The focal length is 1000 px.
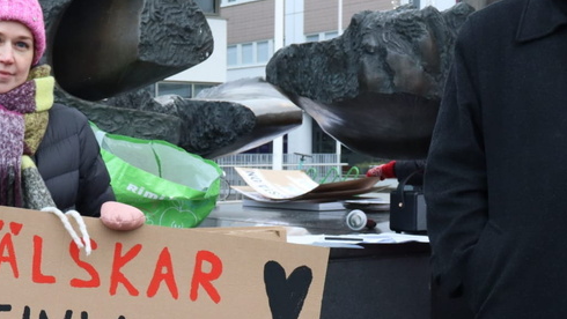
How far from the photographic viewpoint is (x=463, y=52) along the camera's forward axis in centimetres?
252

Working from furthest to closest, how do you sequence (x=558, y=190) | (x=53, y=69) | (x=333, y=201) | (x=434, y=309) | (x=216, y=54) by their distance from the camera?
(x=216, y=54) → (x=333, y=201) → (x=53, y=69) → (x=434, y=309) → (x=558, y=190)

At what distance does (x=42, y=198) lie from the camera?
2.50 metres

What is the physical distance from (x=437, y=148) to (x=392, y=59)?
163 cm

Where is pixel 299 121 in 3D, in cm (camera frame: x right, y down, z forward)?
(10, -25, 662)

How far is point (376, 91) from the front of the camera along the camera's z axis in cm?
417

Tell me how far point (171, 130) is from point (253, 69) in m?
33.9

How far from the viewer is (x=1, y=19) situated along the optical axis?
251cm

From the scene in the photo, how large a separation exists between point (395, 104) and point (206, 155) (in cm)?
193

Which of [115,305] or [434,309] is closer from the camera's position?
[115,305]

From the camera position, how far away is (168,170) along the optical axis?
4.47m

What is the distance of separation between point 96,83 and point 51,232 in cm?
252

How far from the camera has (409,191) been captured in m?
4.49

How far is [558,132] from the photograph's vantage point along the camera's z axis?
238 cm

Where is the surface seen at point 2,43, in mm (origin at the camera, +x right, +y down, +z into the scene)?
(-726, -302, 2539)

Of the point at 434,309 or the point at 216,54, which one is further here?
the point at 216,54

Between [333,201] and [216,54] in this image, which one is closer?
[333,201]

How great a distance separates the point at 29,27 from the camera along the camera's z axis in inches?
101

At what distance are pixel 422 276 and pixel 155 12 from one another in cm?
194

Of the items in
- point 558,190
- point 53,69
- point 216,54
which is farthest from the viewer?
point 216,54

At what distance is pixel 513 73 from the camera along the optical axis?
2.45 meters

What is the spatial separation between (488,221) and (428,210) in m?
0.16

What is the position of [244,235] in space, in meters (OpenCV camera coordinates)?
(-0.11, 0.21, 2.76)
